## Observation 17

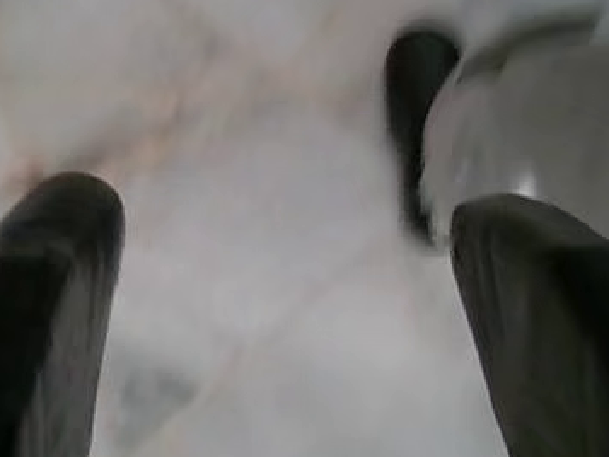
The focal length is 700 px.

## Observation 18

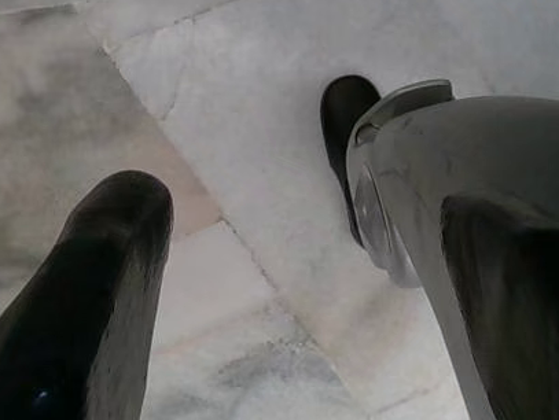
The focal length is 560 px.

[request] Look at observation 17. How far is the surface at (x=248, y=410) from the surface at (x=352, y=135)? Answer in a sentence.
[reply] It's about 11.6 inches.
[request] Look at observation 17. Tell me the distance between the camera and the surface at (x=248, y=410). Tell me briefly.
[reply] Looks like 27.6 inches.
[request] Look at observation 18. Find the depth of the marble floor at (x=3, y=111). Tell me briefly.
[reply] 24.6 inches.
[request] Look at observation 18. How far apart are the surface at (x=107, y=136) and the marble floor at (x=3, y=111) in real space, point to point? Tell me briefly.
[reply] Just about 4.9 inches.
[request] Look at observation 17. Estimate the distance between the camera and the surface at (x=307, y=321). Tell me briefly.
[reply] 26.5 inches, roughly.
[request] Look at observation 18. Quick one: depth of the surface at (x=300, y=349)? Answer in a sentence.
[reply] The surface at (x=300, y=349) sits about 26.4 inches away.
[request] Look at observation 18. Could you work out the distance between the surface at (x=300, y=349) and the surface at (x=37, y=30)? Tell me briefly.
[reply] 18.6 inches
